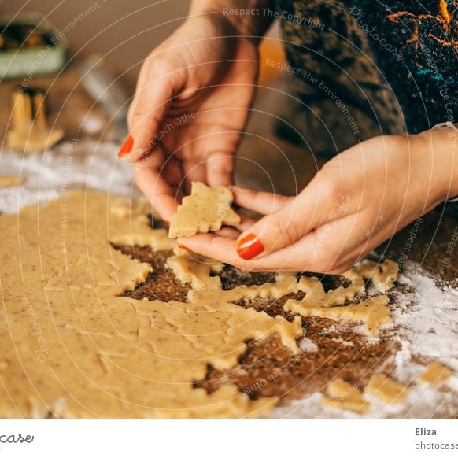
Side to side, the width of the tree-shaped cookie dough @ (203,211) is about 4.3 centimetres.
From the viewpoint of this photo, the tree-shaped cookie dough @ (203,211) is 55.9 centimetres away.
